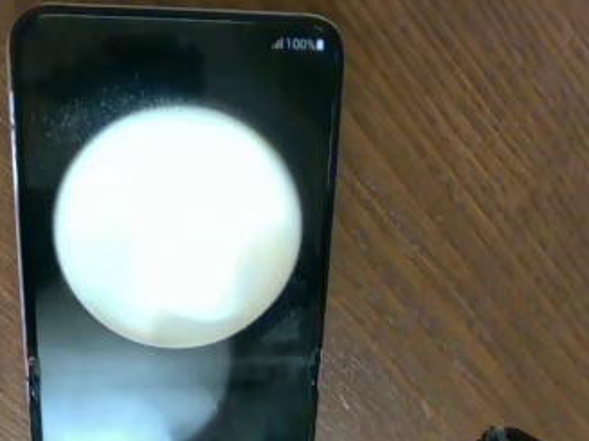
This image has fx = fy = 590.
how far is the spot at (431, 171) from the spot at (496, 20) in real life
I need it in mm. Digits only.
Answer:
41
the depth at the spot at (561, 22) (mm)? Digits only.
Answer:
162
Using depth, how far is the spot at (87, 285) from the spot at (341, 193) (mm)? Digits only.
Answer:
68
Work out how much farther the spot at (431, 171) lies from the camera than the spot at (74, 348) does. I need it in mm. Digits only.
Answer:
26
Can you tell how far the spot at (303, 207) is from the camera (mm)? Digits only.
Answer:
142
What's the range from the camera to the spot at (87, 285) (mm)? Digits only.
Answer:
131
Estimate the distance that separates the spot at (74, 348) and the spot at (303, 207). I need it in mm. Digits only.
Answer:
65
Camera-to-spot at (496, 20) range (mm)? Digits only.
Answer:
157
